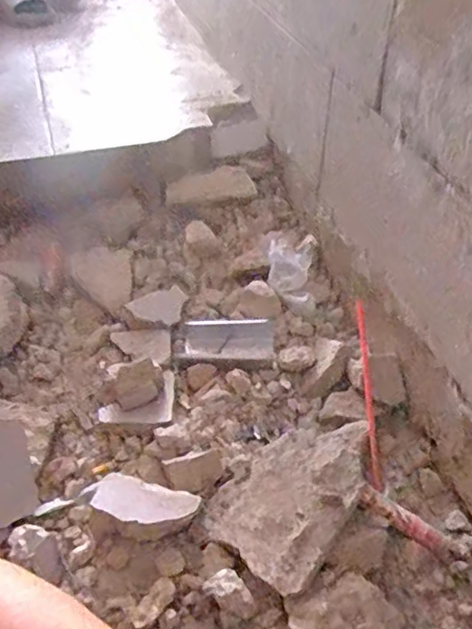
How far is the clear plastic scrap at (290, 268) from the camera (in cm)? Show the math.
Endpoints: (309, 235), (308, 315)
True size ≈ 13.4 cm
Size in the image = √((309 − 308)² + (315 − 235)²) = 80 px
Focal length ≈ 590 px
Distance from the camera = focal length × true size ÷ size in the image = 590 × 13.4 ÷ 80 = 98.8 cm
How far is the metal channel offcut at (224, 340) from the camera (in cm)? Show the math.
Endpoints: (176, 342), (274, 342)
True size ≈ 15.6 cm
Size in the image = 274 − 176 = 98 px
Distance from the camera = focal length × true size ÷ size in the image = 590 × 15.6 ÷ 98 = 93.9 cm
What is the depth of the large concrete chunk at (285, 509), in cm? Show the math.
Endpoints: (363, 420), (246, 566)
True size ≈ 22.7 cm
Size in the image = √((363 − 246)² + (566 − 420)²) = 187 px
Distance from the camera = focal length × true size ÷ size in the image = 590 × 22.7 ÷ 187 = 71.6 cm
